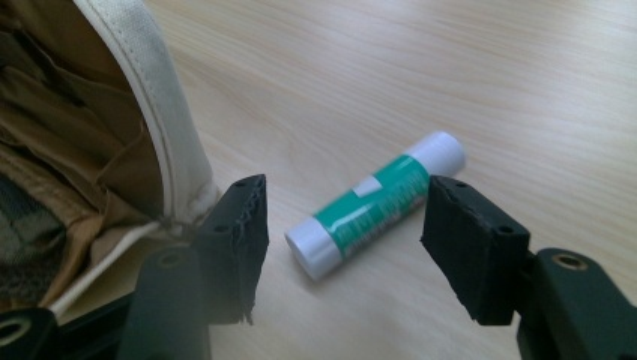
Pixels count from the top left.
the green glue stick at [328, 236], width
About 2.4 cm
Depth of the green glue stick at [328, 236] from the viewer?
About 14.1 cm
